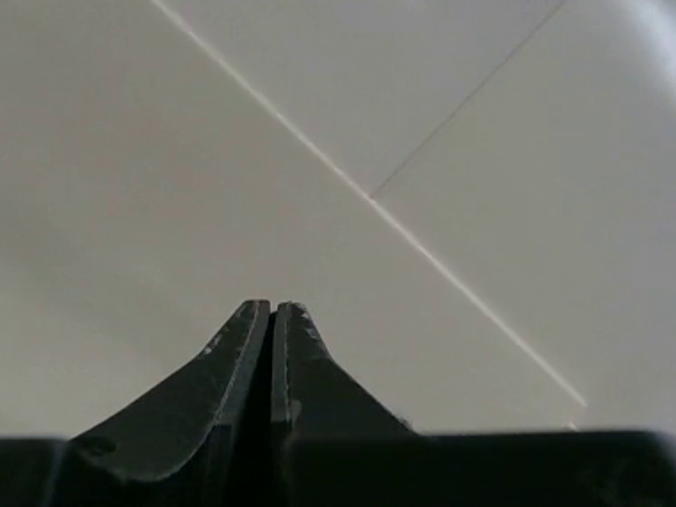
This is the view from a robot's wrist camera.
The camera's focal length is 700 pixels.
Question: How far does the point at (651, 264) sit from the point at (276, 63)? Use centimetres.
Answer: 60.0 centimetres

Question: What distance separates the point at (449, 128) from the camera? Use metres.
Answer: 0.817 metres

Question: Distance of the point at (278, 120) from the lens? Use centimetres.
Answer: 74.8 centimetres

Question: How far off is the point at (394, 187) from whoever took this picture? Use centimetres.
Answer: 82.9 centimetres

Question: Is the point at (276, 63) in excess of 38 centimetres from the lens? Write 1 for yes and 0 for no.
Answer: 1

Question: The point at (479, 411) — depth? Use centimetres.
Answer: 102.7 centimetres

